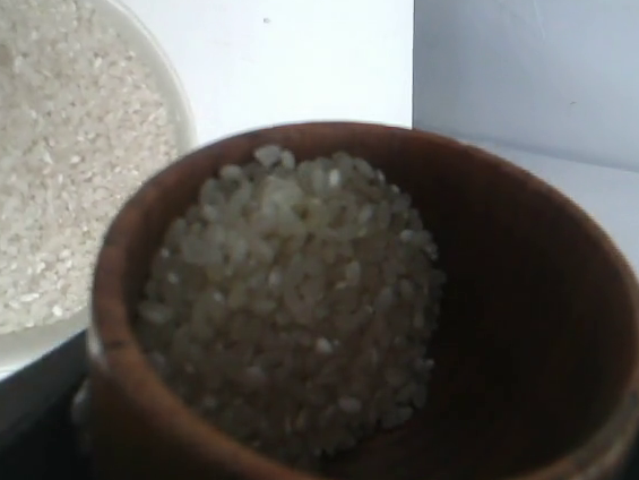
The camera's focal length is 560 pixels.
In this image, the depth of the cup near (535, 299) is roughly 9.8 centimetres.
Looking at the surface at (161, 65) and the surface at (193, 257), the camera sits closer to the surface at (193, 257).
From the lens, the surface at (69, 15) is about 17.8 centimetres away.
In the real scene, the surface at (266, 8) and the cup near (535, 299) are separated by 25.0 centimetres, point to point.
Relative to the camera, the surface at (14, 85) sits at a depth of 17.4 centimetres.
The surface at (587, 73) and the surface at (161, 65) are 43.9 centimetres apart.
Out of the surface at (266, 8) and the surface at (587, 73), the one further from the camera is the surface at (587, 73).
The real-world distance between the surface at (14, 85) and the surface at (69, 15) is approximately 2.8 centimetres.
